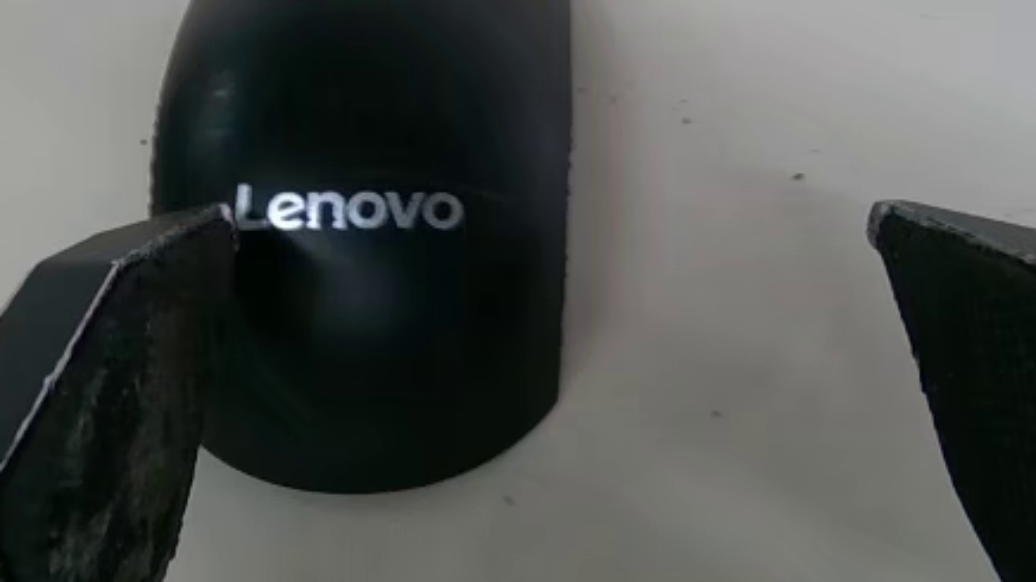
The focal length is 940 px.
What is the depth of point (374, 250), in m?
0.11
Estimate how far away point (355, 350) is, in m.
0.11
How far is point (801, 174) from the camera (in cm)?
13.4
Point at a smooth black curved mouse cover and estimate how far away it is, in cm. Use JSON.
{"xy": [364, 89], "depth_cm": 11.8}
